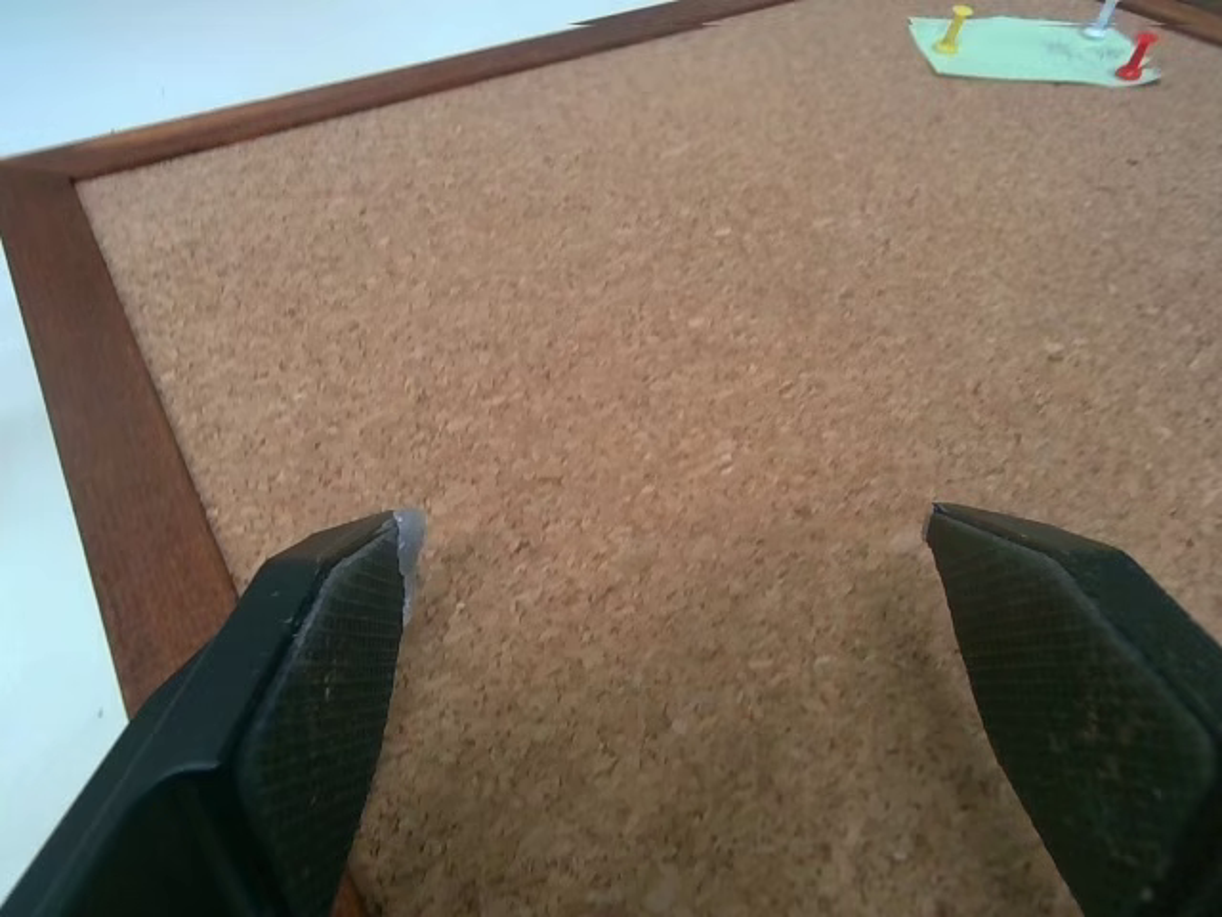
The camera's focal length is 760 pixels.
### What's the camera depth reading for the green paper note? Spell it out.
Twenty-six centimetres.

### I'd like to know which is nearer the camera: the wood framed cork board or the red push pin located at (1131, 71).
The wood framed cork board.

